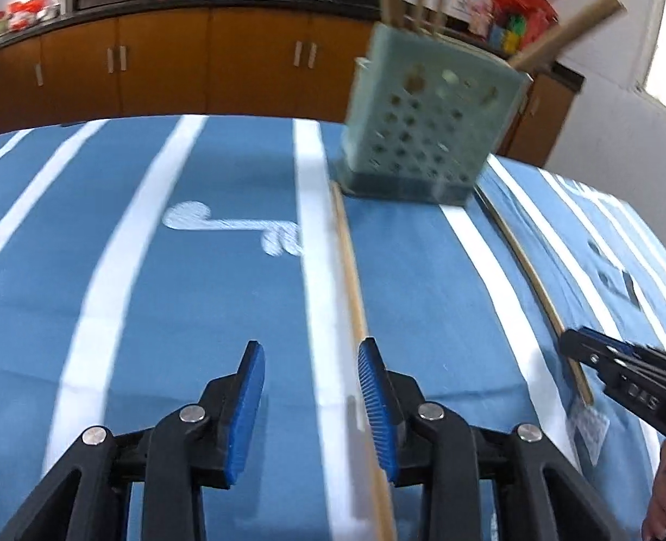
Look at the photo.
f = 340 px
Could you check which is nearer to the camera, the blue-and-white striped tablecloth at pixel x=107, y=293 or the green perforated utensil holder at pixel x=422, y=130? The blue-and-white striped tablecloth.
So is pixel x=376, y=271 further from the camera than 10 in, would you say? No.
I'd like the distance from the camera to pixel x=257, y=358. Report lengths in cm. Around 10.9 cm.
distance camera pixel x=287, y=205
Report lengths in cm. Around 24.8 cm.
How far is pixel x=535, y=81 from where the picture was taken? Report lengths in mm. Around 1282 mm.
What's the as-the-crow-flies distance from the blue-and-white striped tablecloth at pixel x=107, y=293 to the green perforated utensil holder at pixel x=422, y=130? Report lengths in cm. Around 24.4 cm.
